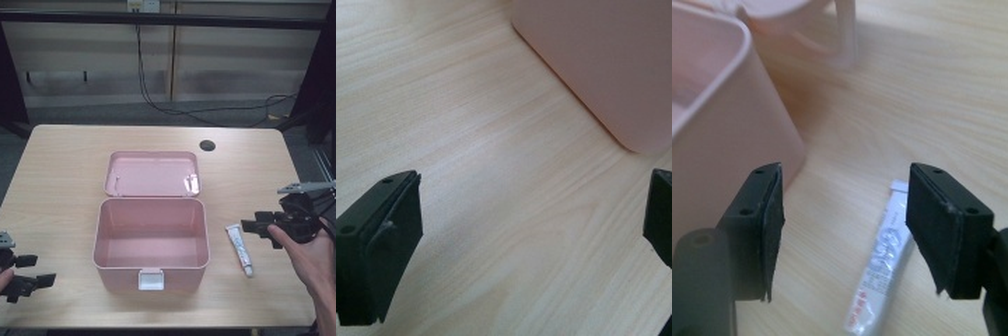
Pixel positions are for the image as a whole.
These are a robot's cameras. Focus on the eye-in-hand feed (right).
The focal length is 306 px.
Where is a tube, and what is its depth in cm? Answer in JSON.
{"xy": [882, 269], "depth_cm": 19.6}
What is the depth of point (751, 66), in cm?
16.2
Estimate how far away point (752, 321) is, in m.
0.218
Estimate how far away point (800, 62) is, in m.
0.321
